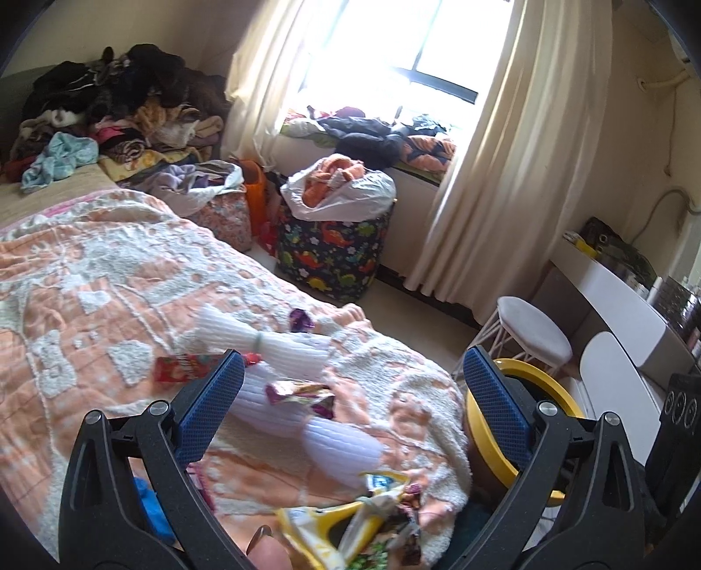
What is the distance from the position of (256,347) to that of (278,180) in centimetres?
154.0

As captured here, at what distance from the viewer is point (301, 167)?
155.8cm

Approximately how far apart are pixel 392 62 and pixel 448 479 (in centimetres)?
250.6

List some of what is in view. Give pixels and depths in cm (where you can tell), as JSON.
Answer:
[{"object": "purple wrappers", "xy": [302, 393], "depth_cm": 21.5}, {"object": "white desk", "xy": [614, 298]}]

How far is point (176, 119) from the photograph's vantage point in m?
1.074

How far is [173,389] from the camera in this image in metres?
0.197

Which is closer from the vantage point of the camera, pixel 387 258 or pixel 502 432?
pixel 502 432

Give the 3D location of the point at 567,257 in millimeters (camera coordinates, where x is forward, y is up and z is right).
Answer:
(980, 104, 1041)

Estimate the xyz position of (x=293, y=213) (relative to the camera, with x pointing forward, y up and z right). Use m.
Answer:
(1.052, 0.263, -0.227)

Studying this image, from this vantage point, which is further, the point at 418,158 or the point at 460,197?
the point at 418,158

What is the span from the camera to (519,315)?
785mm

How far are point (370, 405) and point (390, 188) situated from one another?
106.2cm

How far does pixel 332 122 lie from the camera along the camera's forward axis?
1.467m

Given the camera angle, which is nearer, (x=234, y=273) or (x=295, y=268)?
(x=234, y=273)

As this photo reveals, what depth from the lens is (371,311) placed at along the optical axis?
1.332 metres

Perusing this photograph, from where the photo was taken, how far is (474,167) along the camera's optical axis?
1.078 meters

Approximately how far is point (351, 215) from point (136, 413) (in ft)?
3.285

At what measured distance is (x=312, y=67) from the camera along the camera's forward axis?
188.0 cm
